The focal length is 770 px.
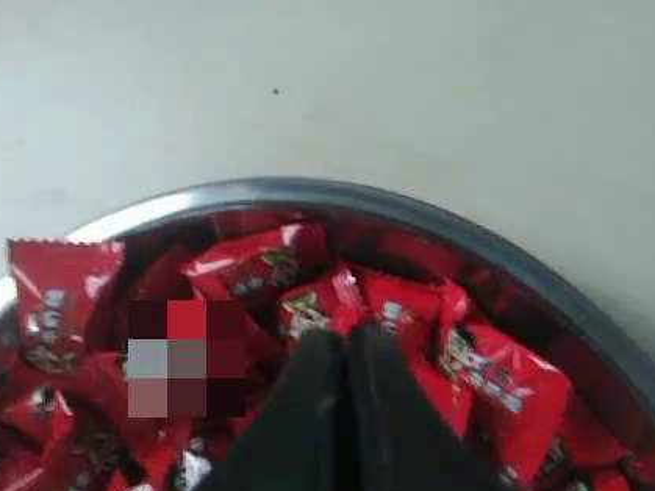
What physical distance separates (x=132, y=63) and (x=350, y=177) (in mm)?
90

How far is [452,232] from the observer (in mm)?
194

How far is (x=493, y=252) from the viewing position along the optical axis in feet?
0.628

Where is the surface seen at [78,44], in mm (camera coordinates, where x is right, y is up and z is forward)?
(-88, 72, 273)

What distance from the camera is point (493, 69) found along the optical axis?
0.788 ft

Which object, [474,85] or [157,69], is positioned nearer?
[474,85]

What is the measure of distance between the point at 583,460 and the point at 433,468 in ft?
0.431

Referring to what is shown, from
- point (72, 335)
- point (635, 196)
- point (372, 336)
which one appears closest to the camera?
point (372, 336)

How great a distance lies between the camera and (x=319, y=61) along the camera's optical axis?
25.3 centimetres

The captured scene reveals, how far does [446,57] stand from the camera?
0.801ft

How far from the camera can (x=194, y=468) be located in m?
0.199

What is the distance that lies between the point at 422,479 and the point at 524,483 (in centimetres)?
12.8

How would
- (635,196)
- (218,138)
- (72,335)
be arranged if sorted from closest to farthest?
(72,335), (635,196), (218,138)

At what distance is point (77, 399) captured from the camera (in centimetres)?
21.7

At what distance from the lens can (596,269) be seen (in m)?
0.222

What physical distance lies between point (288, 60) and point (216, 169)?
4.4 cm

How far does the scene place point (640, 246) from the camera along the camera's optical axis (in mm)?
220

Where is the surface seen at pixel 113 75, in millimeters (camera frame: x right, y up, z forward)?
(-75, 59, 268)

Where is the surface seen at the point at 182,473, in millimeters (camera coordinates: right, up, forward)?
(-36, -56, 199)

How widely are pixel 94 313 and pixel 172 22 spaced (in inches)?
4.51

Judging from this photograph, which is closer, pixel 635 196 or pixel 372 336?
pixel 372 336

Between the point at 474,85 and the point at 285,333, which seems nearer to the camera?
the point at 285,333

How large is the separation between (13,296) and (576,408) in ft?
0.496
